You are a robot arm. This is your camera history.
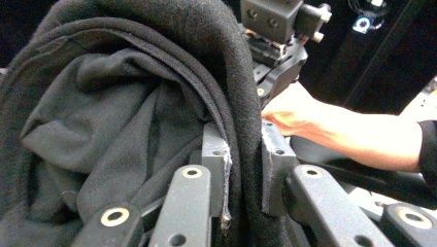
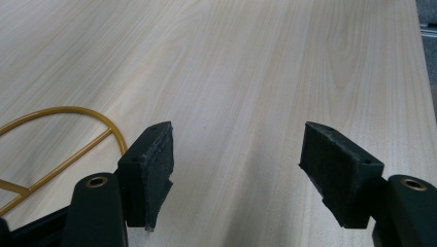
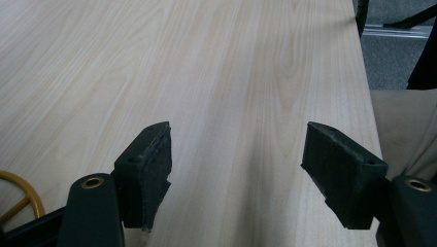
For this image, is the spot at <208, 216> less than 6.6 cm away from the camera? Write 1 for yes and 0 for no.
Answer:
0
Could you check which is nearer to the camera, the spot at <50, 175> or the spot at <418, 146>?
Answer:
spot at <50, 175>
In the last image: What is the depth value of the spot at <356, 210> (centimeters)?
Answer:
7.3
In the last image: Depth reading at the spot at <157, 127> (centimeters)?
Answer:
9.8
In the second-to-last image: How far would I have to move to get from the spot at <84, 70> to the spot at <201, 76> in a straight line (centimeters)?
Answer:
13.2
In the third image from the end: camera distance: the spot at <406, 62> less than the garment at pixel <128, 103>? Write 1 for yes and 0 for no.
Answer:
0
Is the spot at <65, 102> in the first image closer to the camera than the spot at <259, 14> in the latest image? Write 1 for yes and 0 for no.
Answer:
1
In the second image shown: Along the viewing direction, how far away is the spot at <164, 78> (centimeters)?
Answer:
22.3
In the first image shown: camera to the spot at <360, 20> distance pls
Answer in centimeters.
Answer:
83.4
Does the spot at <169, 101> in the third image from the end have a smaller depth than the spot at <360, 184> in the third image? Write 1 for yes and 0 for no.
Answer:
0
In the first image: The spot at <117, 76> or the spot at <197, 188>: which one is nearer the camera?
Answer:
spot at <197, 188>
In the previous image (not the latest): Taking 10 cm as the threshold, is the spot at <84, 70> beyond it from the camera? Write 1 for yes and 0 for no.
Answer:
1
